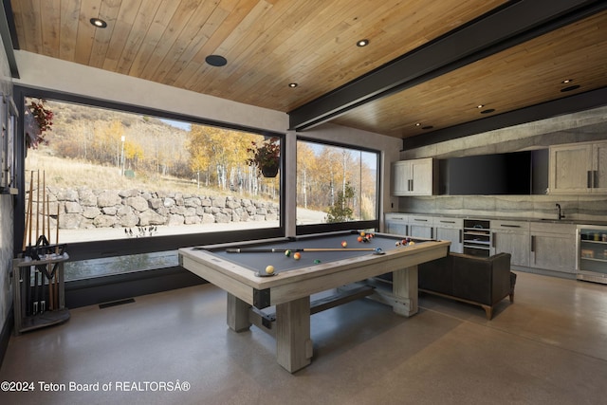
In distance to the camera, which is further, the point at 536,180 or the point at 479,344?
the point at 536,180

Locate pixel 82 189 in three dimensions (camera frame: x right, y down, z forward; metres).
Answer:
(-2.61, -0.16, 3.44)

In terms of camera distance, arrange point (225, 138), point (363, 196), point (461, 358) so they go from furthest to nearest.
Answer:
1. point (363, 196)
2. point (225, 138)
3. point (461, 358)

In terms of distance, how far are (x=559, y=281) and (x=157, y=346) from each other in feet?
17.9

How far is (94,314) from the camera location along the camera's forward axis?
10.1ft

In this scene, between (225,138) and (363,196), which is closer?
(225,138)

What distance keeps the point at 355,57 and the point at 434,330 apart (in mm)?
2855

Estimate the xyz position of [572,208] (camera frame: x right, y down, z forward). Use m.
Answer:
(4.46, 0.09, 4.83)

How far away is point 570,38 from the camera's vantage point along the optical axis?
288 cm

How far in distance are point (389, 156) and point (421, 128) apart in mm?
967

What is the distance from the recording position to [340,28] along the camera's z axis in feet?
8.46

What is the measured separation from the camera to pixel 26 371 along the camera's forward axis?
2.08 meters

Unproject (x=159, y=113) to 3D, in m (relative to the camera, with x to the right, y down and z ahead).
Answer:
(-1.89, -1.17, 3.83)

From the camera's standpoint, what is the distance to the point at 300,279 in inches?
76.4

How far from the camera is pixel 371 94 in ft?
11.4

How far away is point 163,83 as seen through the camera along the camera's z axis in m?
3.74

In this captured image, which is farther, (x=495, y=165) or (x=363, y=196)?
(x=363, y=196)

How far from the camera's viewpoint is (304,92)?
4.05m

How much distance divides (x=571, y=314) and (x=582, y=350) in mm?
951

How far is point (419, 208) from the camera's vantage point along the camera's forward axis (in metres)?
6.93

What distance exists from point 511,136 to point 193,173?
5678mm

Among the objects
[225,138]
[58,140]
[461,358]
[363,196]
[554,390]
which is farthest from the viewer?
[363,196]

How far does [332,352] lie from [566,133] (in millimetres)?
5354
